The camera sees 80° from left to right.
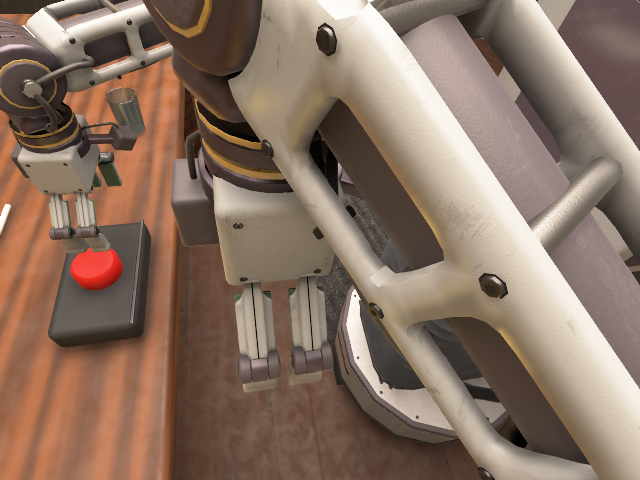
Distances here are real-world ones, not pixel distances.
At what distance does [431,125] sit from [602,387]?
0.193 ft

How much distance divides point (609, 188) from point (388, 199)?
5.6 cm

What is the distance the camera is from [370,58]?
7.3 cm

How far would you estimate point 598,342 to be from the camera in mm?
71

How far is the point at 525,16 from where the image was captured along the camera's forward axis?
9.9 centimetres

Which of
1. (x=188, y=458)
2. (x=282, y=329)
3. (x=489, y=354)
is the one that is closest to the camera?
(x=489, y=354)

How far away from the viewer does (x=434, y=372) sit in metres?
0.110

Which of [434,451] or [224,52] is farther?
[434,451]

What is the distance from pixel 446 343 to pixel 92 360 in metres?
0.619

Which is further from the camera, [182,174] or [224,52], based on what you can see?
[182,174]

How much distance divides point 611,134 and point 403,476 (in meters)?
1.307

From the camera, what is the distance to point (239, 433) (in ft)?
3.890

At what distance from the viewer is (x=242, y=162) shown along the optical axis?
0.483 ft

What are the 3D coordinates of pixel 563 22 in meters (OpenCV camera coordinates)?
(0.313, -0.279, 0.486)

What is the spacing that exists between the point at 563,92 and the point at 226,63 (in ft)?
0.299

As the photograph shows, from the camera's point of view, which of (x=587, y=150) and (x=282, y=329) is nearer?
(x=587, y=150)

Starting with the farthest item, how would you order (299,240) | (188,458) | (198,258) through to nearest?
(198,258) → (188,458) → (299,240)

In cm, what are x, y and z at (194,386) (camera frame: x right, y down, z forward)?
(-41.6, 48.6, 125.7)

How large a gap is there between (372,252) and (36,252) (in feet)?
2.437

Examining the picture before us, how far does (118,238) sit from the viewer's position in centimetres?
62.8

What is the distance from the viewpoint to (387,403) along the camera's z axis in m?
1.032

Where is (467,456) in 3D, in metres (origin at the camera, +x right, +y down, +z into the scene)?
(0.468, 0.687, 1.202)

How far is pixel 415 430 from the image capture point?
1041mm
